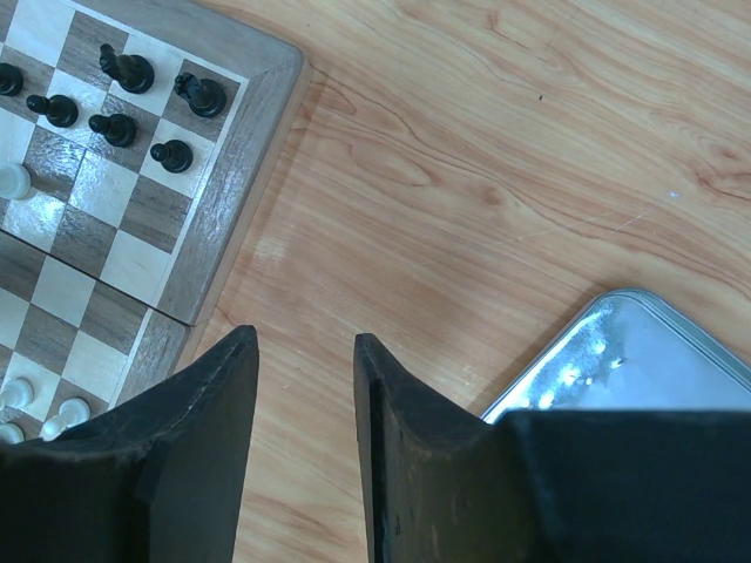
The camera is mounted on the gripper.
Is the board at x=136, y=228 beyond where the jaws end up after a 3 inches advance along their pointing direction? yes
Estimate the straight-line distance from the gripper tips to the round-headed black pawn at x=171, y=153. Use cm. Close to 13.5 centimeters.
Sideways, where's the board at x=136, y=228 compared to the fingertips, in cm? Probably 8.8 centimeters left.
